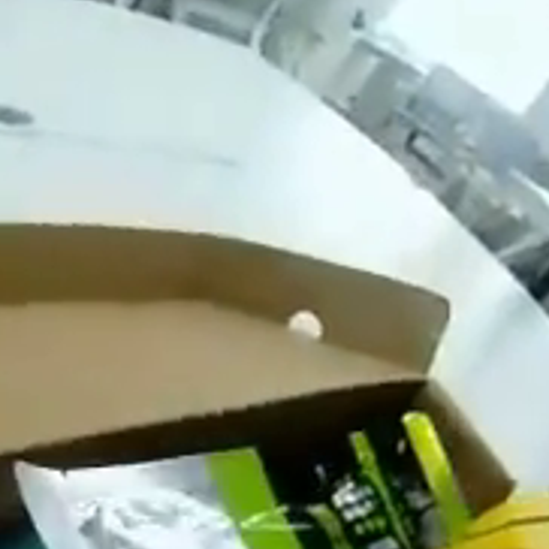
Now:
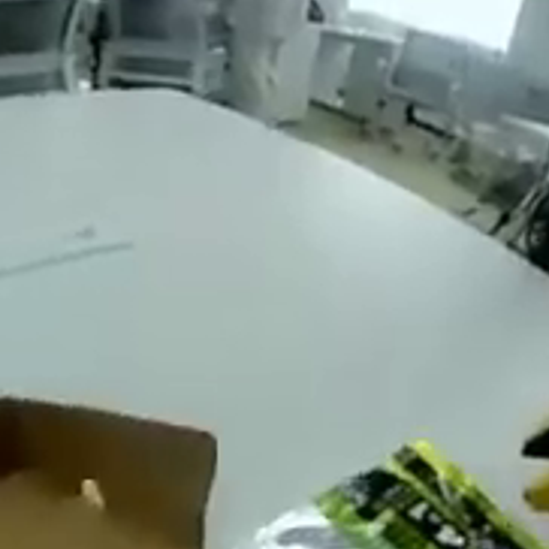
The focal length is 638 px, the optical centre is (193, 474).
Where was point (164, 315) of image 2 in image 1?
[276, 229]
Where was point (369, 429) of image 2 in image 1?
hidden
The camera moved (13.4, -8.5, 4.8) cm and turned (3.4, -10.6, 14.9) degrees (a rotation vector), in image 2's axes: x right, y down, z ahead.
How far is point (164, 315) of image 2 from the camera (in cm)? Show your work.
Same point in image 1: (276, 229)
Lens distortion: too large to triangulate
Depth by eye ≈ 45.8 cm
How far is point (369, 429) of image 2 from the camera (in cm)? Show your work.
Same point in image 1: hidden, so can't triangulate
Depth by eye ≈ 39.3 cm
